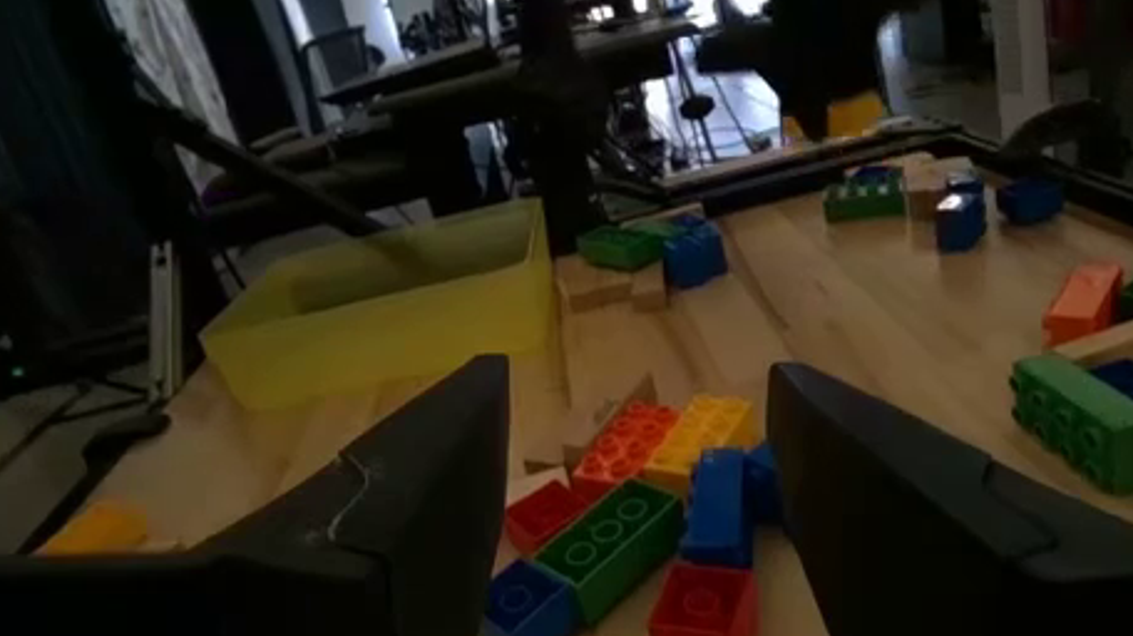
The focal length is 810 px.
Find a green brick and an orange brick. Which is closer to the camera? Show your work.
Green brick: at (617, 545), depth ≈ 33.1 cm
Orange brick: at (1079, 311), depth ≈ 39.3 cm
Compare the depths: 33.1 < 39.3
Closer to the camera: green brick
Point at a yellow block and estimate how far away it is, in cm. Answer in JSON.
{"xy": [716, 423], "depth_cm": 40.3}
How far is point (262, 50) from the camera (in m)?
4.89
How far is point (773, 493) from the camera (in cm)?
34.1
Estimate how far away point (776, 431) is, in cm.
10.4
